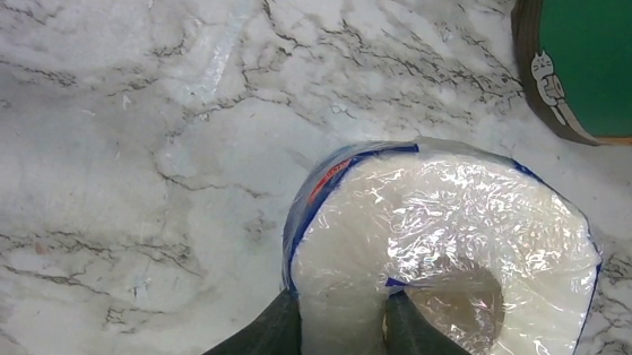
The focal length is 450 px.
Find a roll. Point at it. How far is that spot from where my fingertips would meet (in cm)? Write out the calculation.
Where the fingertips would meet: at (346, 298), depth ≈ 14.9 cm
Roll: at (448, 223), depth ≈ 13.4 cm
Forward = object depth - fingertip depth = 13.4 - 14.9 = -1.5 cm
Right of the fingertips ≈ 3.1 cm
Down from the fingertips ≈ -2.5 cm
Total distance = sqrt(forward^2 + right^2 + down^2) = sqrt((-1.5)^2 + 3.1^2 + (-2.5)^2) = 4.3 cm
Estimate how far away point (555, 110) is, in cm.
22.9
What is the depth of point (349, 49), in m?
0.224
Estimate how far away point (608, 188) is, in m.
0.269
